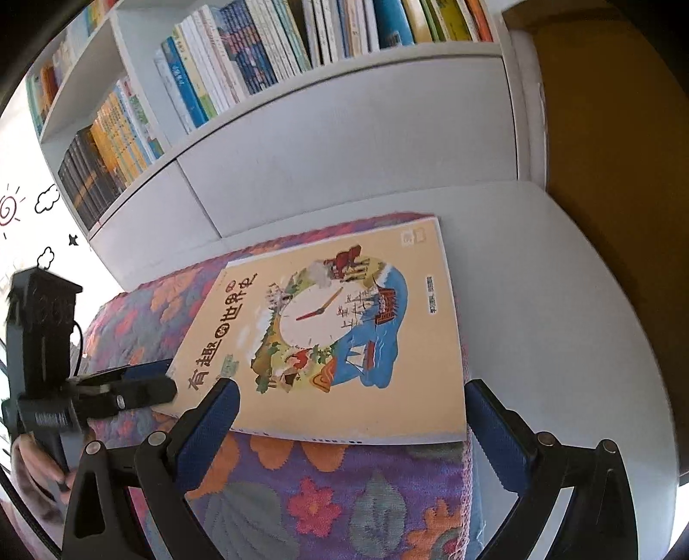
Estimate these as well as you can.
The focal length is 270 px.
Quick one: the floral cloth at <323, 508> or the white bookcase at <345, 142>, which is farther out from the camera?
A. the white bookcase B. the floral cloth
-> A
Along the viewing direction, how far away is pixel <182, 109>?
A. 284 millimetres B. 616 millimetres
-> A
What's the depth of pixel <150, 282> in this frame?
A. 400 millimetres B. 577 millimetres C. 277 millimetres
-> A
